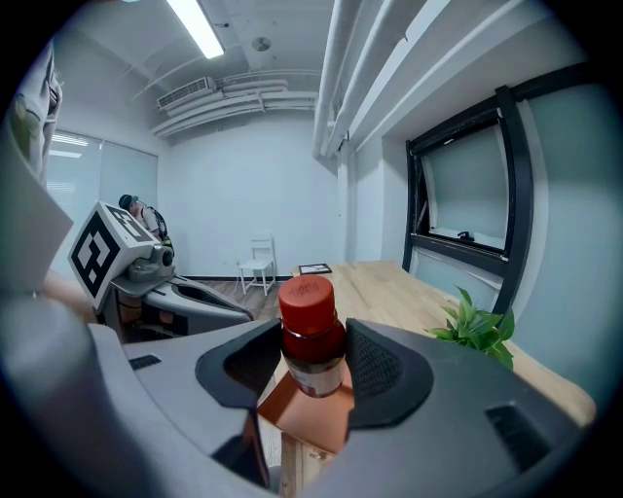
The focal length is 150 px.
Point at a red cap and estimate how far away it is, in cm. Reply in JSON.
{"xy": [306, 298], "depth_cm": 7.1}
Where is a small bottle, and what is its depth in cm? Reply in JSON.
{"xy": [312, 335], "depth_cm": 7.3}
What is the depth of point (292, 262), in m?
2.406
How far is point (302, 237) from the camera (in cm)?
231.8
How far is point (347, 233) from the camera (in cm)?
188.4
